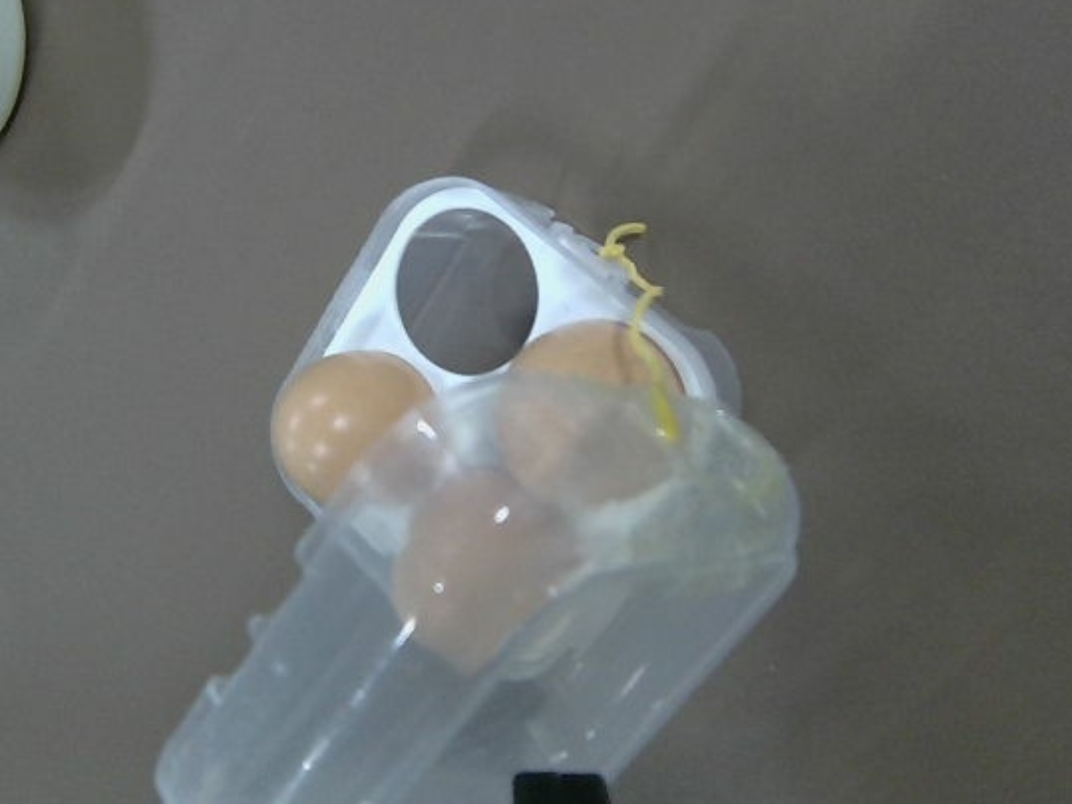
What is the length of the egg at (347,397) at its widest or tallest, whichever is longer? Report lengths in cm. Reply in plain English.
Tip to tip, the egg at (347,397) measures about 3.9 cm.
